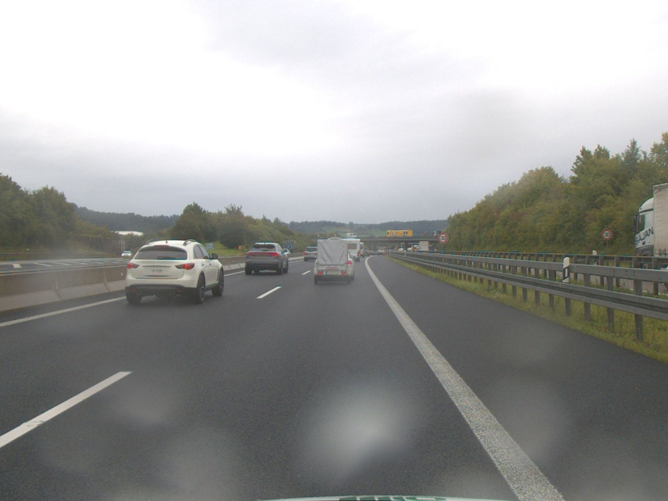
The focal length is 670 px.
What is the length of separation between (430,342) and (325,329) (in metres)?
2.56

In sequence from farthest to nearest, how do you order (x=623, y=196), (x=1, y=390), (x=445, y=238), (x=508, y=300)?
(x=623, y=196), (x=445, y=238), (x=508, y=300), (x=1, y=390)

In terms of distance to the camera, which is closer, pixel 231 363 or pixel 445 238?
pixel 231 363

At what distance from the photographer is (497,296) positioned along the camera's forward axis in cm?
2074

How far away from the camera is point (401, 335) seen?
11.8m

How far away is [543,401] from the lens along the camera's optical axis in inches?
270

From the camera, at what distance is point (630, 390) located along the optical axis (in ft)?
23.7

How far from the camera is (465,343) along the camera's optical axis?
1084 cm

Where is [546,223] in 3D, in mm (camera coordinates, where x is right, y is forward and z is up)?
(24917, 78274, 3031)

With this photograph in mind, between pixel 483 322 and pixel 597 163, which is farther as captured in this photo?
pixel 597 163

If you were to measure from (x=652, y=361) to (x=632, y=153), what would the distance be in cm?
6026

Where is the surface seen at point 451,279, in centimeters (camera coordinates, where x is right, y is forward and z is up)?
(554, 3149, -129)

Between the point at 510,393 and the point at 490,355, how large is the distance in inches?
97.4

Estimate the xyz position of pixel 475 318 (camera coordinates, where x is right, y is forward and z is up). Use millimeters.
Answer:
(3158, 14973, -1443)

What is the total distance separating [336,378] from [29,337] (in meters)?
6.06

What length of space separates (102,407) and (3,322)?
8.35m

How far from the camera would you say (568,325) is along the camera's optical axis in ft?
44.2

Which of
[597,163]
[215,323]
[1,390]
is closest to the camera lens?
[1,390]

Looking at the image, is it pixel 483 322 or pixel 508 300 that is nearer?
pixel 483 322

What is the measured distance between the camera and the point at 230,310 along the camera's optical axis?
16.3m

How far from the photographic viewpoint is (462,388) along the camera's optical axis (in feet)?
24.4

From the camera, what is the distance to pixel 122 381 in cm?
770

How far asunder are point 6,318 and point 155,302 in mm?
3589
